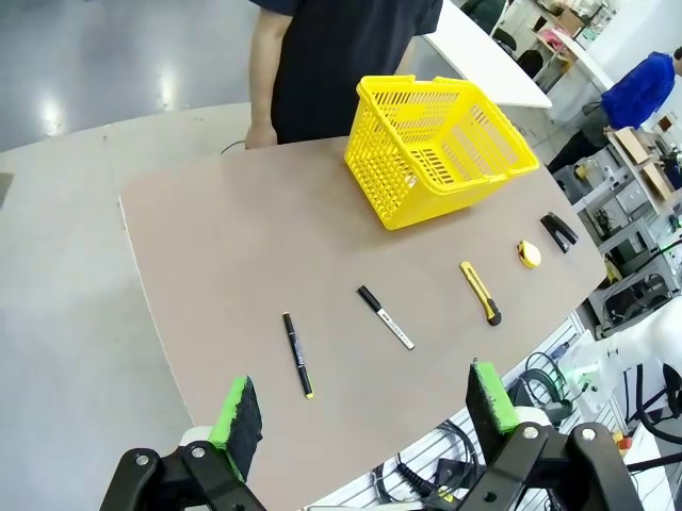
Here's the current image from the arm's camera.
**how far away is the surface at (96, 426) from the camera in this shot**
About 105.2 cm

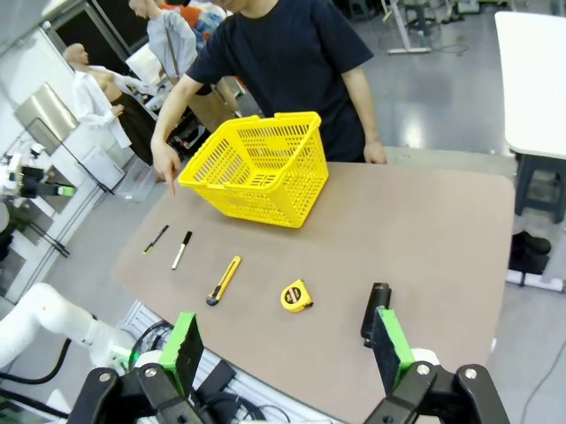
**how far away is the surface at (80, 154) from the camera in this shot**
About 355.7 cm

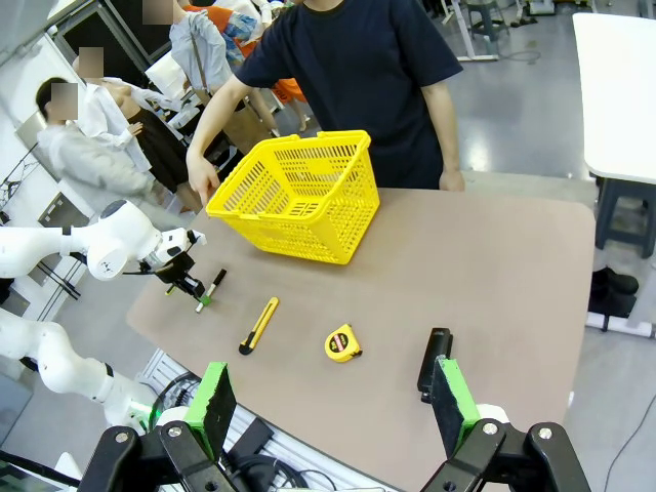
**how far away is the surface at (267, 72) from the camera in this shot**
About 91.7 cm

